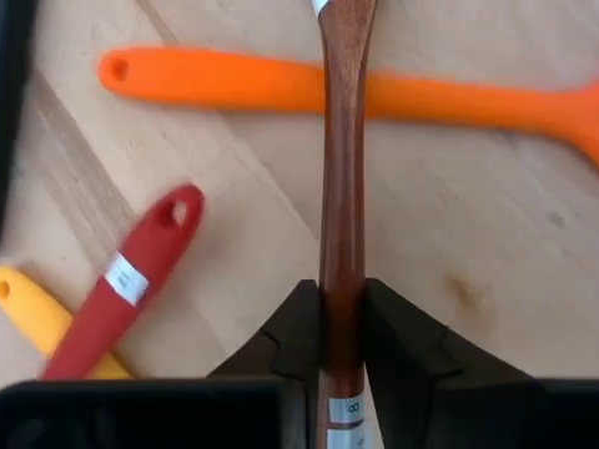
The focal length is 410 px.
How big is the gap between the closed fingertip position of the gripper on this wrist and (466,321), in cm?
4.0

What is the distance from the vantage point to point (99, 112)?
0.140m

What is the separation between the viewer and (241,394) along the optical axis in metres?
0.034

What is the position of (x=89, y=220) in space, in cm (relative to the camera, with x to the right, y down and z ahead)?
(-7.6, -0.2, 14.4)

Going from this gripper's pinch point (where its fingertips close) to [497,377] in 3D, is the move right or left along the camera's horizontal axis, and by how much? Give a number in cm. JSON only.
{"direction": "right", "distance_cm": 1.8}

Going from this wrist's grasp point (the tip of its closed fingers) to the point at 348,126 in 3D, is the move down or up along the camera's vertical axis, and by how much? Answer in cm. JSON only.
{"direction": "up", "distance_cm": 4.3}

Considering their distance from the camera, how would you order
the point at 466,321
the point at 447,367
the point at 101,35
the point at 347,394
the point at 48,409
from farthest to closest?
the point at 101,35, the point at 466,321, the point at 347,394, the point at 447,367, the point at 48,409

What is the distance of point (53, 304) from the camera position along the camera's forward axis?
144 mm

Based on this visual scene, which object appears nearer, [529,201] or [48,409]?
[48,409]

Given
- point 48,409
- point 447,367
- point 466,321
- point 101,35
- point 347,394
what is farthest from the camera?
point 101,35

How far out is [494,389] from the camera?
0.143ft

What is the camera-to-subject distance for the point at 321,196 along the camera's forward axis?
0.123 metres

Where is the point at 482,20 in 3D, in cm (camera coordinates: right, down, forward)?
(5.0, -5.6, 10.9)

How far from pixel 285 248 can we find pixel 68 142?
0.089 m

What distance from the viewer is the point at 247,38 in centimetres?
12.5

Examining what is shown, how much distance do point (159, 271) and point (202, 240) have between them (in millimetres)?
21

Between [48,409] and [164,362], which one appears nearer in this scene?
[48,409]

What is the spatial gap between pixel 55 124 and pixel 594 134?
0.170 m

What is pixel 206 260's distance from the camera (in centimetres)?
13.4

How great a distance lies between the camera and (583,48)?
0.104m

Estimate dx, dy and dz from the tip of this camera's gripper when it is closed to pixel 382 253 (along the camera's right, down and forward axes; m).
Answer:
(0.015, -0.010, 0.011)

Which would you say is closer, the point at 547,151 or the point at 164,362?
the point at 547,151

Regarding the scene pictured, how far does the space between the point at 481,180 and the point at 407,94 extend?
0.032m

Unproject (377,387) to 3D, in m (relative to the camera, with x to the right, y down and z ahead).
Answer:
(0.017, 0.035, 0.085)

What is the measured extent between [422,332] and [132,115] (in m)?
0.116

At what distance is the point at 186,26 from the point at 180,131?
3.4 centimetres

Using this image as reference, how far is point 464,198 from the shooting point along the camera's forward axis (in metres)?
0.114
